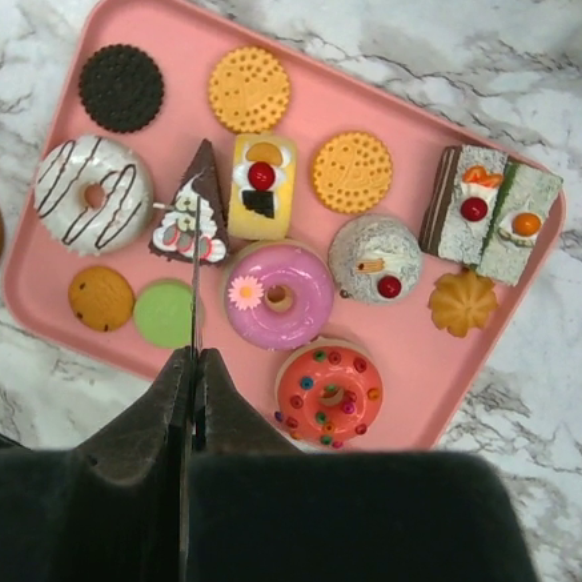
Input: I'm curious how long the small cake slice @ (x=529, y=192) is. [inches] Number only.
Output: 2.5
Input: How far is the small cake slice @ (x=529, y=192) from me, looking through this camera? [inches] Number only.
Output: 11.2
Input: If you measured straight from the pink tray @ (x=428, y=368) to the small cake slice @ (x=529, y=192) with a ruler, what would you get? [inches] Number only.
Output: 5.0
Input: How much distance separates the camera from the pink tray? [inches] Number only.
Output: 13.7
